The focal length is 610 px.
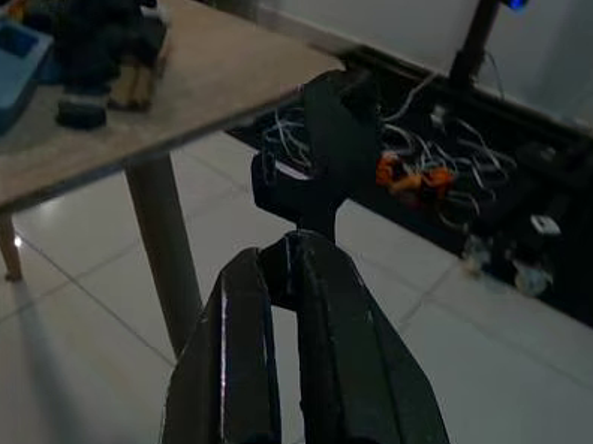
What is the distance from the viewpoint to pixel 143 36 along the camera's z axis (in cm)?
42.6

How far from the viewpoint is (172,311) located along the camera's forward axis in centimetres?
65.1

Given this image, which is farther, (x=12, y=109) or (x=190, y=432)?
(x=12, y=109)

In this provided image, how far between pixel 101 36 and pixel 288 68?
15.8cm

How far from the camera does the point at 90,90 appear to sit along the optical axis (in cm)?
39.6

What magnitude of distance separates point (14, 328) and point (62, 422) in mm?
234

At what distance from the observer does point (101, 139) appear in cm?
36.4

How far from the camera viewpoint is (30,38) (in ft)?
1.241

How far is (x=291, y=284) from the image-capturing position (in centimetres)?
10.1

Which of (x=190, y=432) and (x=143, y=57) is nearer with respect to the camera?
(x=190, y=432)

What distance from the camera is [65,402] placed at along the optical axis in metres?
1.041

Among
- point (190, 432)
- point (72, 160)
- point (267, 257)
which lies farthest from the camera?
point (72, 160)

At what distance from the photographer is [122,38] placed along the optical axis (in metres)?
0.417

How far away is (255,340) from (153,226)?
1.689ft

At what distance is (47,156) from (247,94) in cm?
16.1

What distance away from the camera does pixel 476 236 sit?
1503mm

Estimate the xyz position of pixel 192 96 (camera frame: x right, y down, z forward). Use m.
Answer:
(-0.074, -0.090, 0.428)

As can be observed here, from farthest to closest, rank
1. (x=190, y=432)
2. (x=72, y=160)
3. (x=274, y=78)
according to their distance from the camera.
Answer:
1. (x=274, y=78)
2. (x=72, y=160)
3. (x=190, y=432)

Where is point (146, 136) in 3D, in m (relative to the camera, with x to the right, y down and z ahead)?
(-0.094, -0.053, 0.376)

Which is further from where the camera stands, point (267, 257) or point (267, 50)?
point (267, 50)

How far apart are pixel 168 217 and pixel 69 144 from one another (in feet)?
0.743

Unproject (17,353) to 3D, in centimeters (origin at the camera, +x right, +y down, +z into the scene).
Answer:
(-50.8, 24.0, 109.7)
